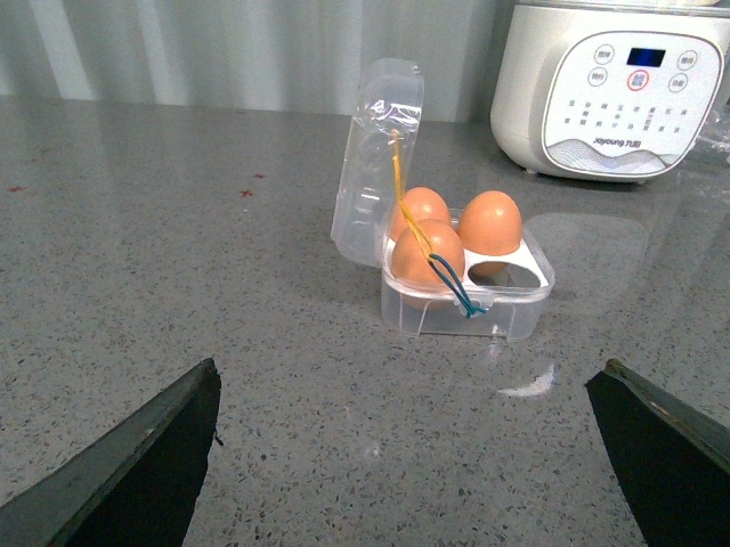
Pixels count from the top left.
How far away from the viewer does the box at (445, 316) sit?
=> Close to 25.9 cm.
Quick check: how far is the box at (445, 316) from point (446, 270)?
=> They're about 2.7 cm apart.
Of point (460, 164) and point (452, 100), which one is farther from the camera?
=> My answer is point (452, 100).
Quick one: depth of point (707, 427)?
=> About 7.6 cm from the camera.
